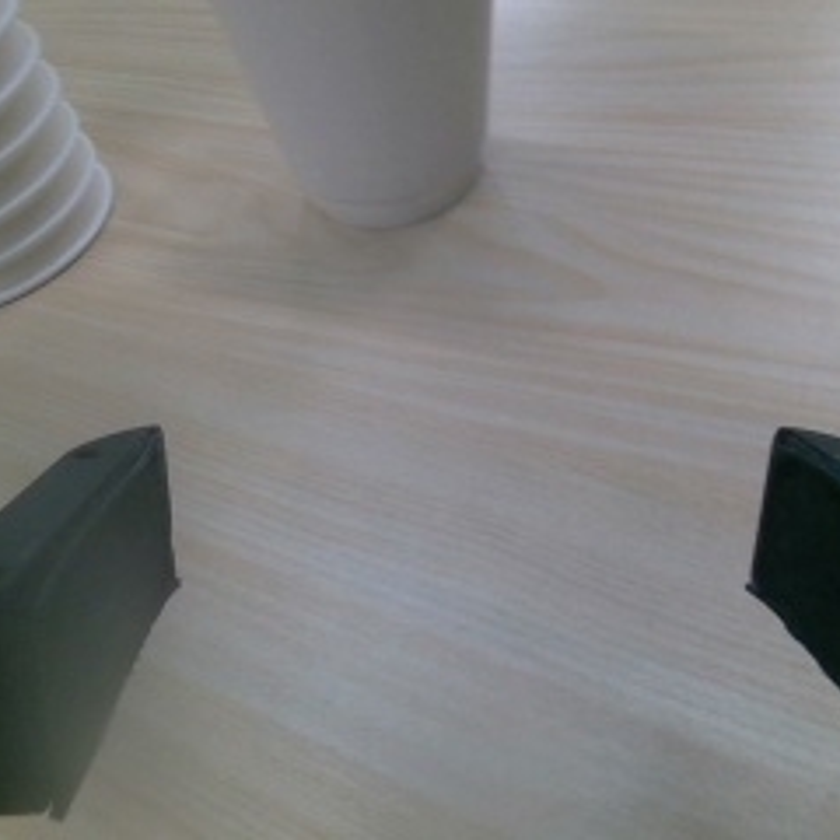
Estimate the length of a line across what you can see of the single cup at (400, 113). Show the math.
True size ~ 6.3 cm
Edges: (264, 113), (484, 113)
Apparent size = 484 - 264 = 220 px
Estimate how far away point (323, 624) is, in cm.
16.1
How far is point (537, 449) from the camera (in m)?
0.179
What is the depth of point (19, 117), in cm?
21.8
